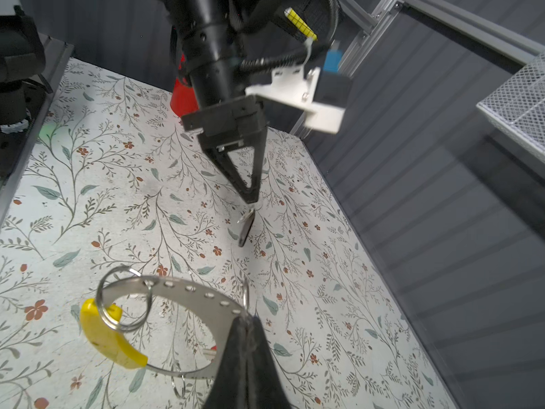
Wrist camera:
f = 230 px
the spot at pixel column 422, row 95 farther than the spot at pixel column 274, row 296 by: 223 millimetres
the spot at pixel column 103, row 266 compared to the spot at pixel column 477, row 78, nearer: the spot at pixel column 103, row 266
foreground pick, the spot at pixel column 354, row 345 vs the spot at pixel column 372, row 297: the spot at pixel column 354, row 345
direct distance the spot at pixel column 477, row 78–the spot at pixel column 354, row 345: 580 millimetres
